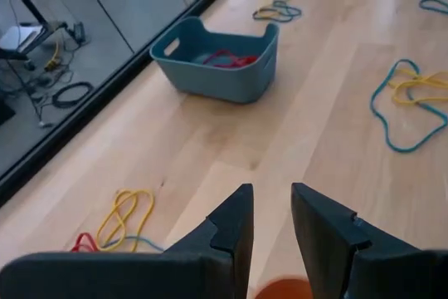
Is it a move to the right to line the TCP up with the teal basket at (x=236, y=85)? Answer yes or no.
No
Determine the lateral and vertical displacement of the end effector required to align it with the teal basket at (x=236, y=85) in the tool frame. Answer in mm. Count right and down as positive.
-21, -22
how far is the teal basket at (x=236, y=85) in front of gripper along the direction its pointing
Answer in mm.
219
